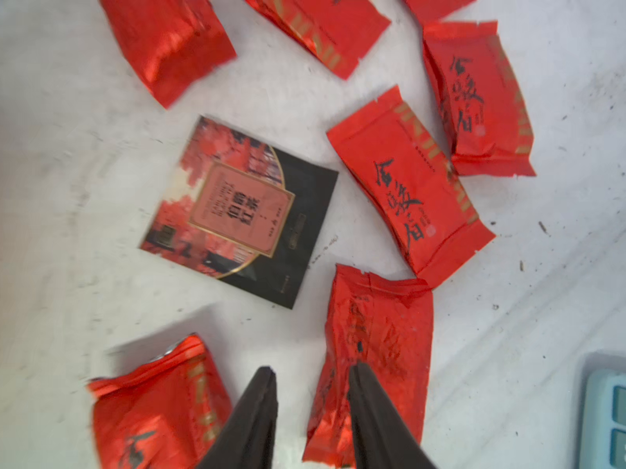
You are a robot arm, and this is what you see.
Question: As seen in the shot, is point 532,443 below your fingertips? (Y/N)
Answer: Y

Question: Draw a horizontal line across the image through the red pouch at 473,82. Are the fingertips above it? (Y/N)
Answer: N

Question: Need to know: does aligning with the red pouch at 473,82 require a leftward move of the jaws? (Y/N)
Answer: N

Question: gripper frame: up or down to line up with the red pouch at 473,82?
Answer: up

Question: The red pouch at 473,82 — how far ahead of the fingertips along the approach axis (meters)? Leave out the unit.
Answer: 0.122

